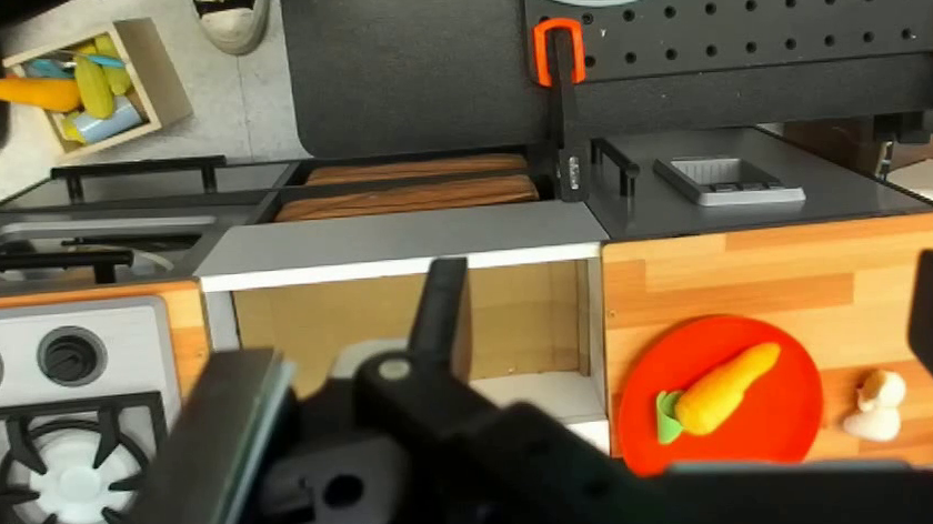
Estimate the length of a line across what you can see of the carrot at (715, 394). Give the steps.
Real size ≈ 11.1 cm
Edges: (681, 429), (769, 342)
Size in the image = √((769 - 681)² + (429 - 342)²) = 124 px
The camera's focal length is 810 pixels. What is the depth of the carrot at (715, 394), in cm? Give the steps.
Depth = focal length × real size / size in the image = 810 × 11.1 / 124 = 72.5 cm
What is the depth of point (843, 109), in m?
0.640
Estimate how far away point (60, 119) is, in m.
1.058
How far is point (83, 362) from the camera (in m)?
0.677
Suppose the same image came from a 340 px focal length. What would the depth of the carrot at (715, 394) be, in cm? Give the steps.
Depth = focal length × real size / size in the image = 340 × 11.1 / 124 = 30.4 cm
